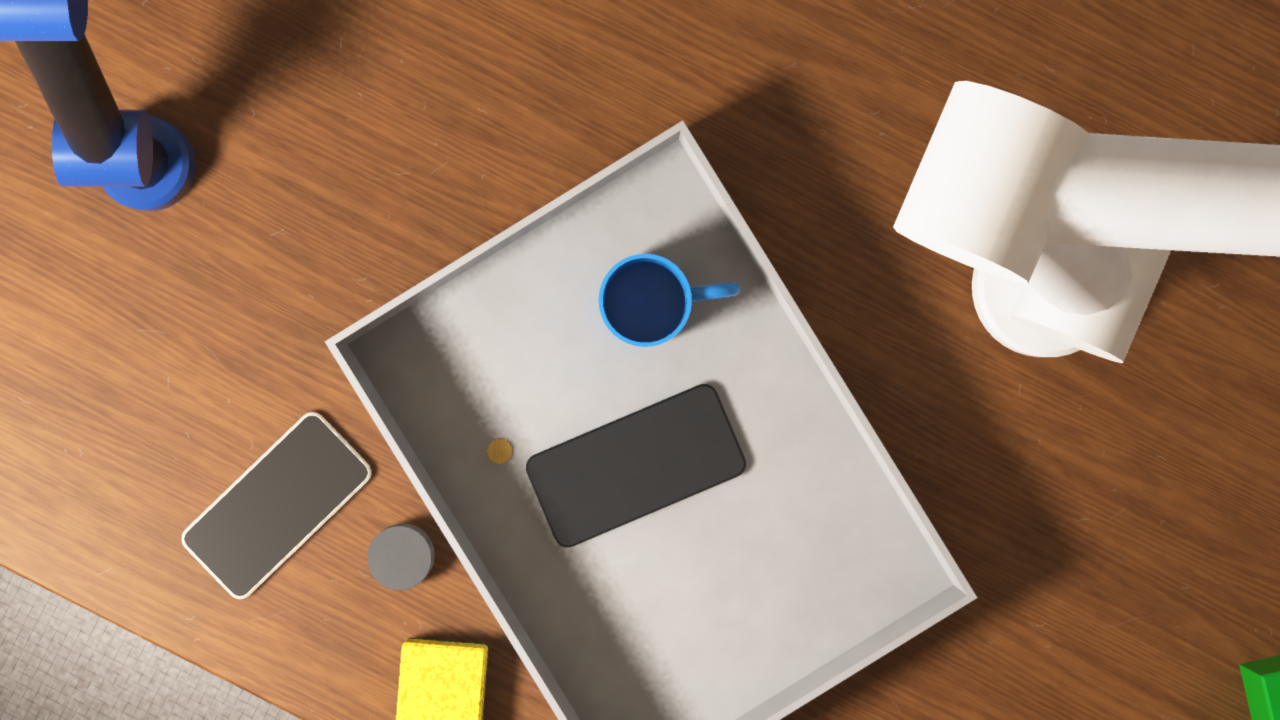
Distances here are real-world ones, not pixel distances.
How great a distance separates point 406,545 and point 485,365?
14.5 centimetres

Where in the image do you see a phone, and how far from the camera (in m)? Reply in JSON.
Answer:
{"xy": [276, 505], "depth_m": 1.708}

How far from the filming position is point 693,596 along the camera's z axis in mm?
1714

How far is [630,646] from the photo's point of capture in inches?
67.48

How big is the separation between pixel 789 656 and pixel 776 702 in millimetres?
45

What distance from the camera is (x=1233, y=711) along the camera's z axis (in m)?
1.717

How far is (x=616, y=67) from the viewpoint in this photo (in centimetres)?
171.4

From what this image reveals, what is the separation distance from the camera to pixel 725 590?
5.623ft

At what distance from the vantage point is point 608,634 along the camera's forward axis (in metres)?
1.714

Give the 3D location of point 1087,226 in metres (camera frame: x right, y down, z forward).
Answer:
(0.242, -0.072, 1.246)

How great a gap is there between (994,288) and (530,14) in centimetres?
39.9

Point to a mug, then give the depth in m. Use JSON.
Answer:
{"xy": [651, 299], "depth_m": 1.708}

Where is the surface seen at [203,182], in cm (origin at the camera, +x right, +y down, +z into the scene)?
(-32.5, -13.2, 171.5)

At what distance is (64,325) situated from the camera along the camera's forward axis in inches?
67.54

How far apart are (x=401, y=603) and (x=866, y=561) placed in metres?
0.348

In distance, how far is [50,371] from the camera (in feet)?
5.629
